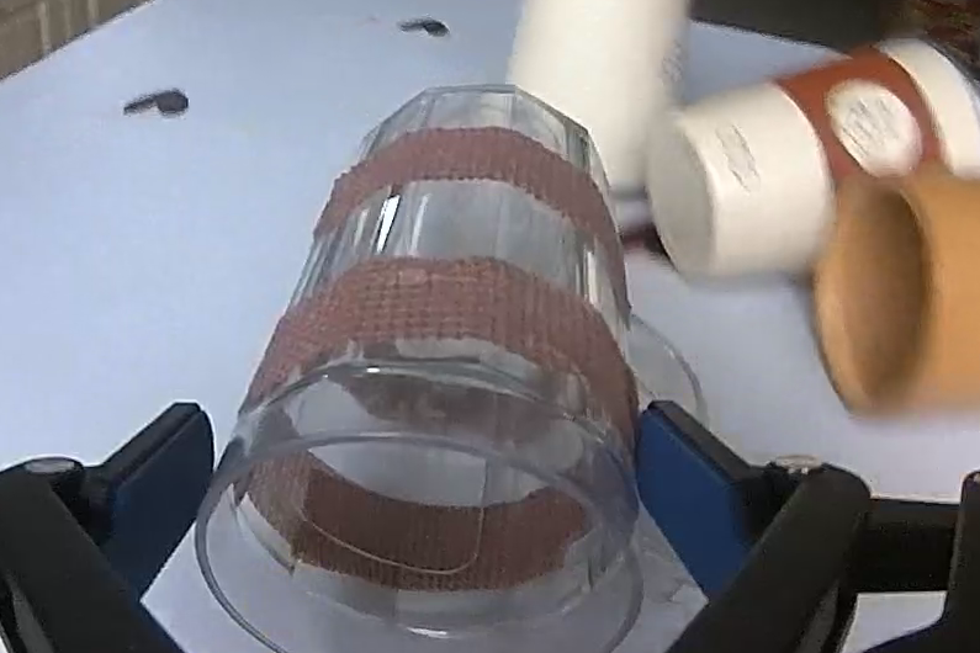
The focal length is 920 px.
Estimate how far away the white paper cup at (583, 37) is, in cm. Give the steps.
Physical size ≈ 6.1 cm
Endpoints: (517, 25), (682, 55)
Size in pixels = √((682 − 517)² + (55 − 25)²) = 168 px
Depth = focal length × physical size ÷ size in pixels = 920 × 6.1 ÷ 168 = 33.4 cm
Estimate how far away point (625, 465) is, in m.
0.122
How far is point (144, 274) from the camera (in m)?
0.282
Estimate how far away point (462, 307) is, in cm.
13.1
